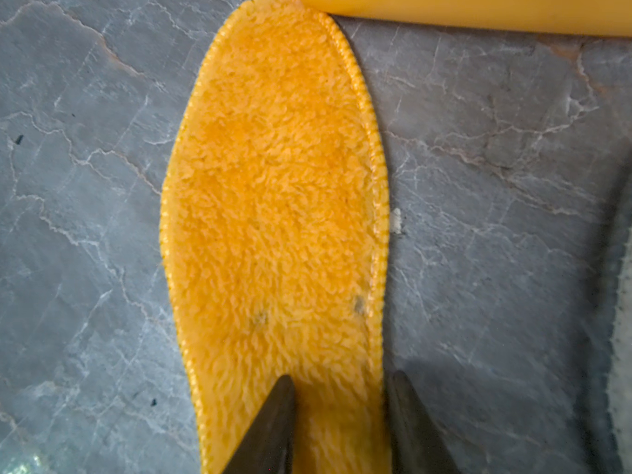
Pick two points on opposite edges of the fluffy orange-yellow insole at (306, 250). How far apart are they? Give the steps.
Actual span: about 7.9 cm
Opposite edges: (162, 252), (387, 249)
Apparent span = sqrt((387 - 162)^2 + (252 - 249)^2) = 225 px
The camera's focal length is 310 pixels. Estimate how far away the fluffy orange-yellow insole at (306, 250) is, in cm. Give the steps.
Depth = focal length * actual span / apparent span = 310 * 7.9 / 225 = 10.9 cm
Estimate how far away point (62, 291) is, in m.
0.119
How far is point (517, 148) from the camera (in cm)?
10.5
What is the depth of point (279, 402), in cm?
8.3
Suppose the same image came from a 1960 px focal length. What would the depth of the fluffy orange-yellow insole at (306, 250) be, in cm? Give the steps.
Depth = focal length * actual span / apparent span = 1960 * 7.9 / 225 = 68.8 cm
